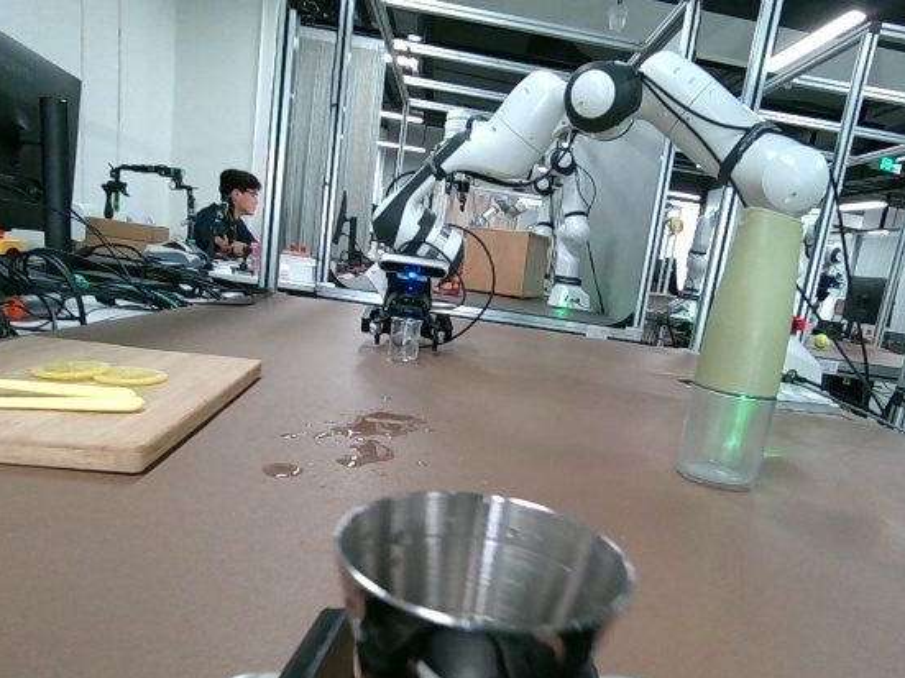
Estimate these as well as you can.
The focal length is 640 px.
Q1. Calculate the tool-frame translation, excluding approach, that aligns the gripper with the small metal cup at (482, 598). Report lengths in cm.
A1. right 0.9 cm / up 2.2 cm

